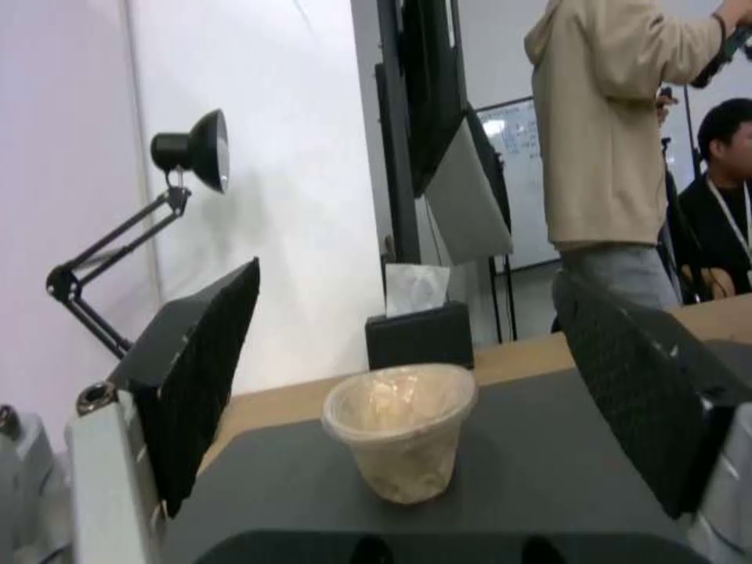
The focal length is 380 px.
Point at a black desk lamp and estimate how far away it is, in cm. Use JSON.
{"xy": [200, 151], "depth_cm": 71.8}
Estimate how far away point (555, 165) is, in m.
1.313
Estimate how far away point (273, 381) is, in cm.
91.4
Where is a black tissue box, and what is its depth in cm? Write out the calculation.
Pixel: (435, 335)
Endpoints: (366, 344), (471, 334)
Apparent size = sqrt((471 - 366)^2 + (344 - 334)^2) = 105 px
Real size ≈ 19.4 cm
Depth = focal length * real size / apparent size = 380 * 19.4 / 105 = 70.2 cm
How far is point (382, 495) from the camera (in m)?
0.329
